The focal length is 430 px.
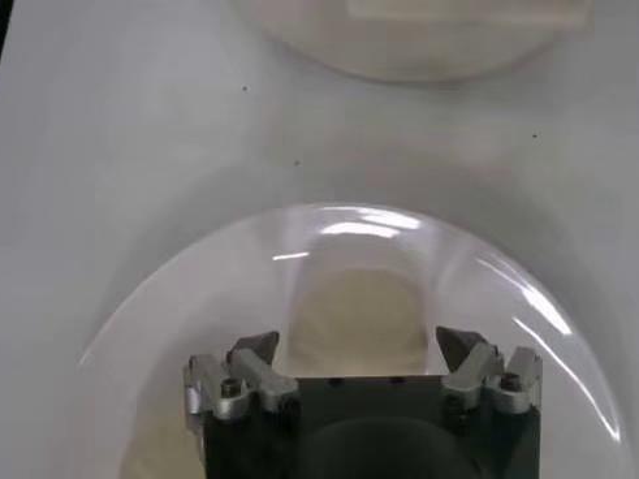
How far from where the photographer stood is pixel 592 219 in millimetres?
261

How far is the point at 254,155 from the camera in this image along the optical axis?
0.280 m

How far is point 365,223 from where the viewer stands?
0.796ft

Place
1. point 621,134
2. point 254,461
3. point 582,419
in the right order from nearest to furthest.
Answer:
point 254,461 → point 582,419 → point 621,134

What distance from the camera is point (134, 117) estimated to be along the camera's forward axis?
0.287 meters

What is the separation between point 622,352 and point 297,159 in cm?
23.6

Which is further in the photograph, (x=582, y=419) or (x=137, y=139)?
(x=137, y=139)

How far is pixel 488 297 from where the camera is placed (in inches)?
9.52

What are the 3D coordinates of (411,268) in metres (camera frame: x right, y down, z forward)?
(0.054, 0.017, 0.246)

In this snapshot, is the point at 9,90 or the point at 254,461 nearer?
the point at 254,461

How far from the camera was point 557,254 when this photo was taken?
0.850 ft

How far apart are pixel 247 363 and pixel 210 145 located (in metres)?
0.163

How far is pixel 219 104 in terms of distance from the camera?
285 millimetres

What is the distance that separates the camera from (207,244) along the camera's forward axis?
0.803ft

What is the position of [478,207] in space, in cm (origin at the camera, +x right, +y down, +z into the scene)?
(10.1, -2.0, 26.6)

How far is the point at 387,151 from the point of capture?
10.83 inches

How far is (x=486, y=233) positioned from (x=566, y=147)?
0.079m

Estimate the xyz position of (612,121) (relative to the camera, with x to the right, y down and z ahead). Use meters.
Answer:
(0.193, -0.078, 0.269)

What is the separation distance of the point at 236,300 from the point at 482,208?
0.161 metres

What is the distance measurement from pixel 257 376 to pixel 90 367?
132 mm

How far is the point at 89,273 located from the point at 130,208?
4.8 cm

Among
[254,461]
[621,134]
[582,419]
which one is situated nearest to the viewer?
[254,461]

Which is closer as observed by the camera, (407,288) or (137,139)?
(407,288)
